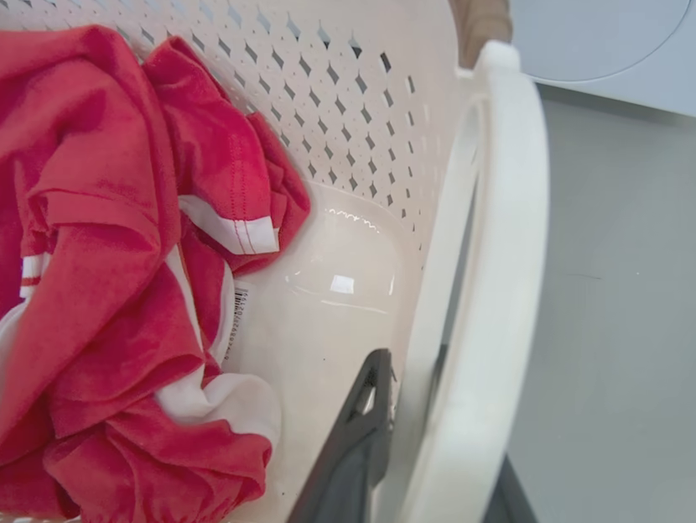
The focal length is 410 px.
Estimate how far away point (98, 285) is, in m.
0.153
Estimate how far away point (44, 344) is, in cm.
14.5
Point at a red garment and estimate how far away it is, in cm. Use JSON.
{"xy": [78, 382], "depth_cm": 15.8}
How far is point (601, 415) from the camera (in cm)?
23.3
